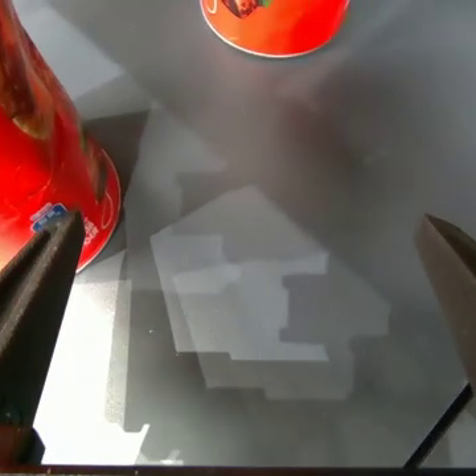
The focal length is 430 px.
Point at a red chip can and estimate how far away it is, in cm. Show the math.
Location: (274, 28)
Edge pixels: (213, 29), (337, 29)
Size in the image = 337 - 213 = 124 px
Physical size ~ 5.5 cm
Distance from the camera = focal length * physical size / size in the image = 430 * 5.5 / 124 = 19.1 cm
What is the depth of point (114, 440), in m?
0.146
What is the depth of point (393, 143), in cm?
19.0
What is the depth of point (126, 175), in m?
0.182
